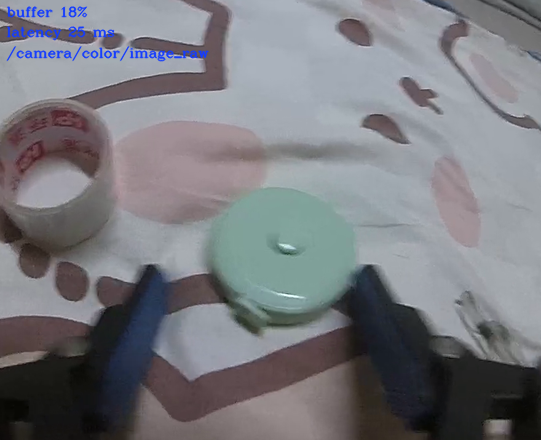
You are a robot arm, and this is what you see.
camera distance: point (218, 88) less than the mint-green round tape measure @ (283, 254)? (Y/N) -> N
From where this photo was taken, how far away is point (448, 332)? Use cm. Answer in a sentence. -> In camera coordinates, point (448, 332) has a depth of 12.4 cm.
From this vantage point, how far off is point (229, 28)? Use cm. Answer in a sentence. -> Seen from the camera, point (229, 28) lies at a depth of 19.0 cm.
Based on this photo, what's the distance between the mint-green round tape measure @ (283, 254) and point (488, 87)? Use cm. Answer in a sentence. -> The vector from the mint-green round tape measure @ (283, 254) to point (488, 87) has a length of 22.0 cm.
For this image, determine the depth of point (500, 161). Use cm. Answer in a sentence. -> The camera sees point (500, 161) at a depth of 19.3 cm.
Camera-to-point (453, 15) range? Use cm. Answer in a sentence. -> Measured from the camera, point (453, 15) is 24.9 cm away.
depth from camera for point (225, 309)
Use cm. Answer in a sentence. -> Along the camera's viewing axis, point (225, 309) is 11.4 cm out.
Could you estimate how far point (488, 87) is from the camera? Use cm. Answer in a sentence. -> The distance between the camera and point (488, 87) comes out to 23.3 cm.
